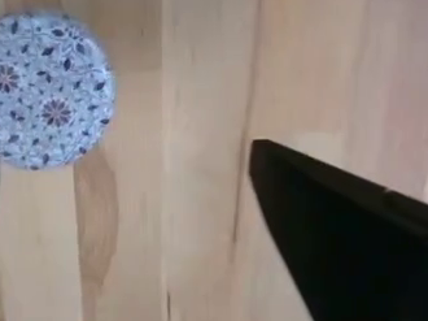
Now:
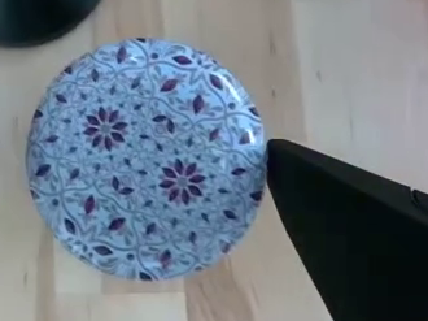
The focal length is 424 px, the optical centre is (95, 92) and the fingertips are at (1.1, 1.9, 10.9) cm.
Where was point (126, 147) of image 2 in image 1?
[19, 91]
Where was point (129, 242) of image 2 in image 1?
[22, 149]
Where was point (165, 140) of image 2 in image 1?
[45, 87]
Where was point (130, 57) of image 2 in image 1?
[21, 30]
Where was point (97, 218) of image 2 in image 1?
[1, 135]
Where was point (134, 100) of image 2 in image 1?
[24, 60]
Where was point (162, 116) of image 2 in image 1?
[43, 71]
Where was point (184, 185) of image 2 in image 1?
[57, 115]
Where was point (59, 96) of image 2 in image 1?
out of view
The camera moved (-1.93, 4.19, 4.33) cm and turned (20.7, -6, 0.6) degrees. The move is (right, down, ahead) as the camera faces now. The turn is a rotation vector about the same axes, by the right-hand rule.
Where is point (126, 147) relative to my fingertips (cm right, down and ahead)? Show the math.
Same point in image 1: (19, 91)
Lens distortion: small
Without the rotation = (19, 91) rotated by (-20.7, 6, -0.6) degrees = (62, 251)
Parallax in y = 251 − 147 = 104 px
Pixels from centre = 251 − 92 = 159 px
Depth = (focal length × move down − pixels from centre × move ahead) ÷ parallax = (424 × 4.19 − 159 × 4.33) ÷ 104 = (1776.56 − 688.47) ÷ 104 = 1088.09 ÷ 104 = 10.5 cm
Right of the camera = (x − centre x) × depth ÷ focal length = (126 − 95) × 10.5 ÷ 424 = 0.8 cm
Down from the camera = (y − centre y) × depth ÷ focal length = (147 − 92) × 10.5 ÷ 424 = 1.4 cm
From the fingertips = (right, down, depth) − fingertips = (0.8, 1.4, 10.5) − (1.1, 1.9, 10.9) = (-0.3, -0.5, -0.4) cm
Would closing now pinch that exact spot? yes
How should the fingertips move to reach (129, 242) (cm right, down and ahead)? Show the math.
Same point in image 1: (22, 149)
Lens distortion: small
Without the rotation = (22, 149) rotated by (-20.7, 6, -0.6) degrees = (63, 320)
Parallax in y = 320 − 242 = 78 px
Pixels from centre = 320 − 92 = 228 px
Depth = (focal length × move down − pixels from centre × move ahead) ÷ parallax = (424 × 4.19 − 228 × 4.33) ÷ 78 = (1776.56 − 987.24) ÷ 78 = 789.32 ÷ 78 = 10.1 cm
Right of the camera = (x − centre x) × depth ÷ focal length = (129 − 95) × 10.1 ÷ 424 = 0.8 cm
Down from the camera = (y − centre y) × depth ÷ focal length = (242 − 92) × 10.1 ÷ 424 = 3.6 cm
From the fingertips = (right, down, depth) − fingertips = (0.8, 3.6, 10.1) − (1.1, 1.9, 10.9) = (-0.3, 1.7, -0.8) cm
Would closing now pinch that exact spot? maybe
